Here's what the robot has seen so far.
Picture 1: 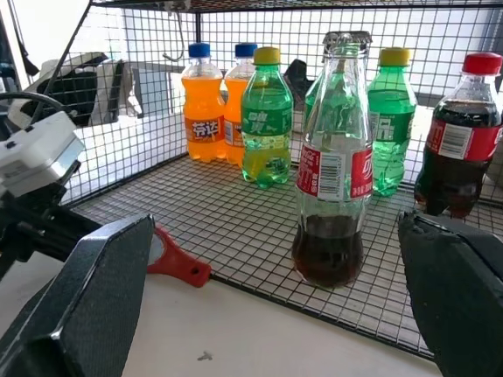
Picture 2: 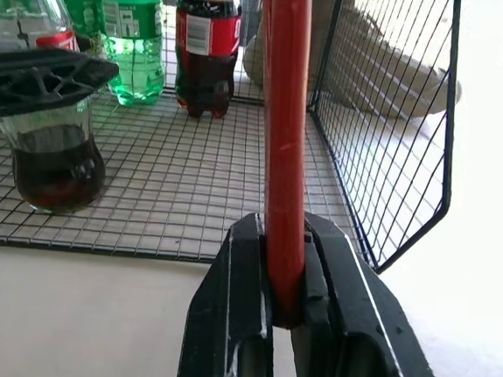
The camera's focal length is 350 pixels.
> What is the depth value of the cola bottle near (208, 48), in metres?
Close to 0.32 metres.
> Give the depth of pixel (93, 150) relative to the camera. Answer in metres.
Close to 0.22 metres.
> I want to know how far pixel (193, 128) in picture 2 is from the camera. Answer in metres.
I'd estimate 0.34 metres.
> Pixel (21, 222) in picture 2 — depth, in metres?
Somewhere near 0.21 metres.
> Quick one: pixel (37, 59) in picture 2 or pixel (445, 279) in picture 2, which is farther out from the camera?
The more distant is pixel (445, 279) in picture 2.
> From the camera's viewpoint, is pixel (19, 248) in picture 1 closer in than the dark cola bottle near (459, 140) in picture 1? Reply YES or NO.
YES.
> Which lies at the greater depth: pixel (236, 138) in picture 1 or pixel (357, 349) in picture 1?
I'd go with pixel (236, 138) in picture 1.
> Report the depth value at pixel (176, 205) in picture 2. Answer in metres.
Roughly 0.24 metres from the viewpoint.
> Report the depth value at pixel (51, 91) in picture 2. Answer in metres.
That's 0.17 metres.
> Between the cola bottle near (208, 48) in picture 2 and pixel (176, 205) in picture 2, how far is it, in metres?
Around 0.16 metres.
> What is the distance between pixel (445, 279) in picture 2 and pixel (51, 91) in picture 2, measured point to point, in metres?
Best guess: 0.25 metres.
